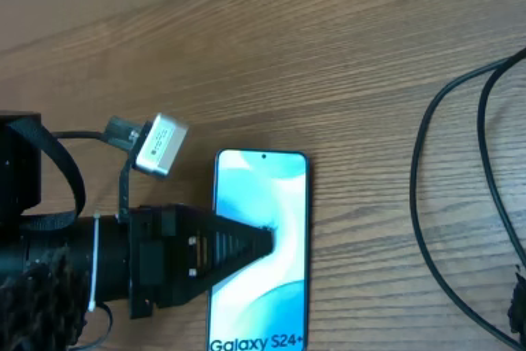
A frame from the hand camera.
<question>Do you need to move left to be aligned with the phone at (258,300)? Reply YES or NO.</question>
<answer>YES</answer>
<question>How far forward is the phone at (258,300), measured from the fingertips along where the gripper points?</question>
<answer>7.2 in</answer>
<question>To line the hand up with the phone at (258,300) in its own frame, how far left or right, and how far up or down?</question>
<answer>1.7 in to the left, 7.9 in down</answer>
